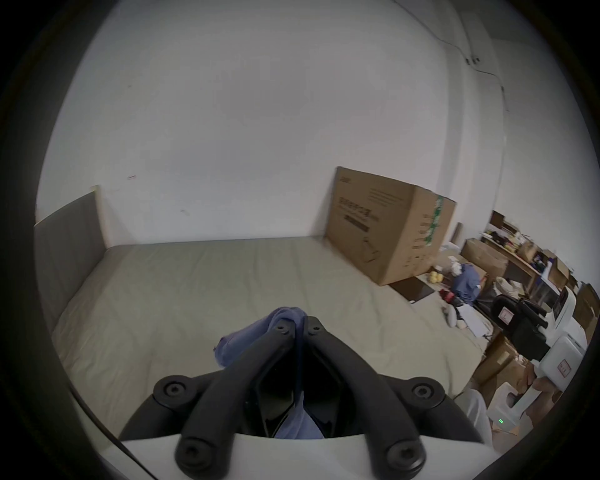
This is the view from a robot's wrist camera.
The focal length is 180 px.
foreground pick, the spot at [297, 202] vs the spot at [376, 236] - The spot at [376, 236].
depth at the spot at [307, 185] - 108 cm.
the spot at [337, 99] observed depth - 87 cm.
